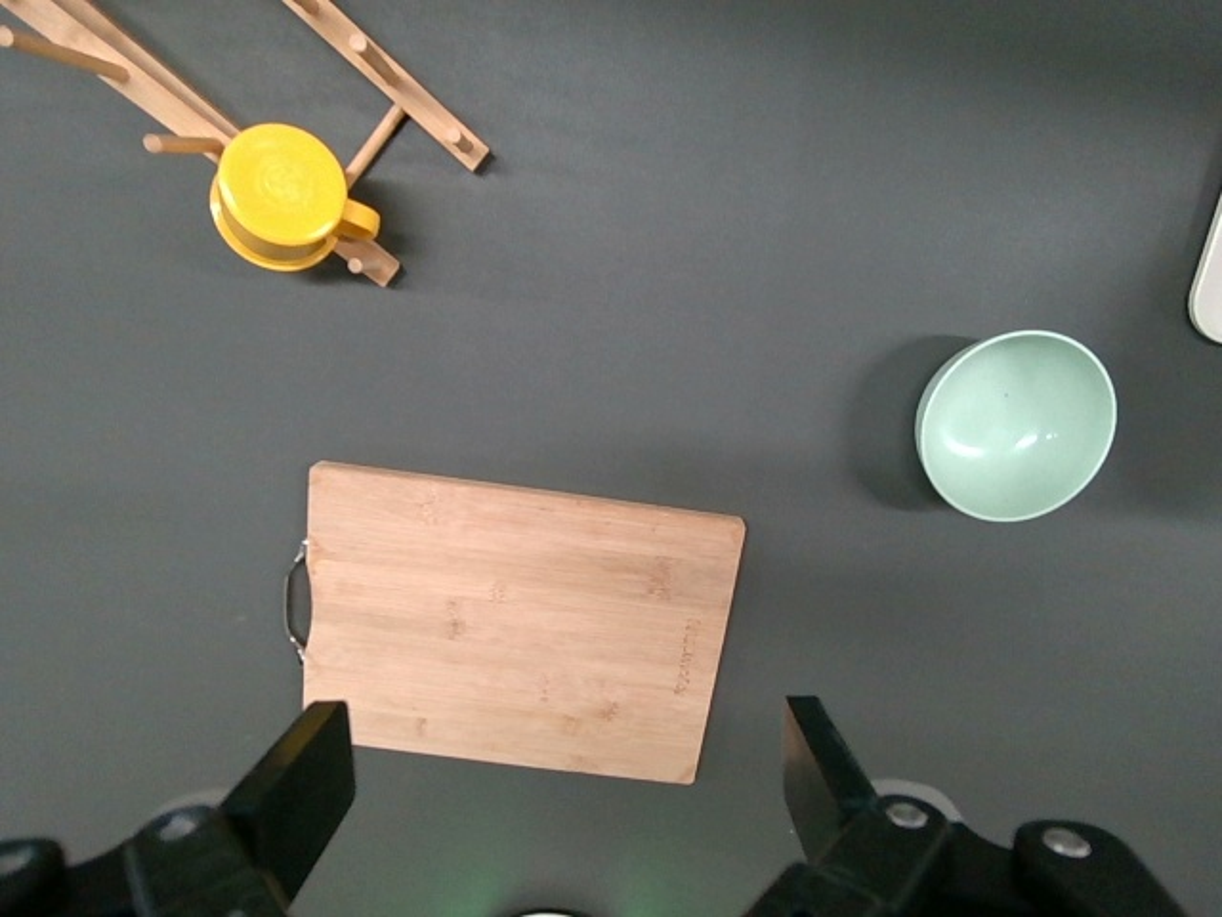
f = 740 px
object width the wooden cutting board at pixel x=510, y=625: 326 millimetres.
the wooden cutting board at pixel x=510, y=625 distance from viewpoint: 587 millimetres.
